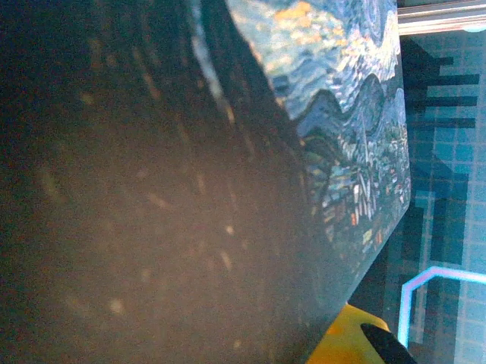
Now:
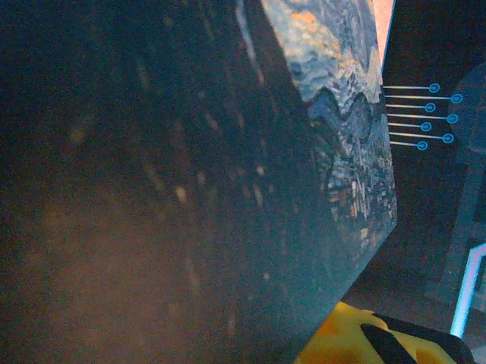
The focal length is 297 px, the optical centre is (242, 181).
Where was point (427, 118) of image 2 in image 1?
hidden
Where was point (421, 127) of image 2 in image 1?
hidden
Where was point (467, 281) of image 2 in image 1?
[403, 315]
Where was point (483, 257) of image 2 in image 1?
[413, 291]
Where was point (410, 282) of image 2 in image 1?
hidden
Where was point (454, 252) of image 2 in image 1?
[390, 289]
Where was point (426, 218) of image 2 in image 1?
hidden
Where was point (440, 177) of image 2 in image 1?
hidden
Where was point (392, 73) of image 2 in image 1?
hidden
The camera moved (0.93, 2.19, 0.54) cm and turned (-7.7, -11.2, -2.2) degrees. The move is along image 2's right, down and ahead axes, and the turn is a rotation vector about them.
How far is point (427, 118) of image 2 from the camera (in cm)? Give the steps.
Match in image 1: hidden, so can't triangulate
Estimated depth: about 56.6 cm
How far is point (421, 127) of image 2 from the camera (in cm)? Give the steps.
Match in image 1: hidden, so can't triangulate
Estimated depth: about 57.2 cm
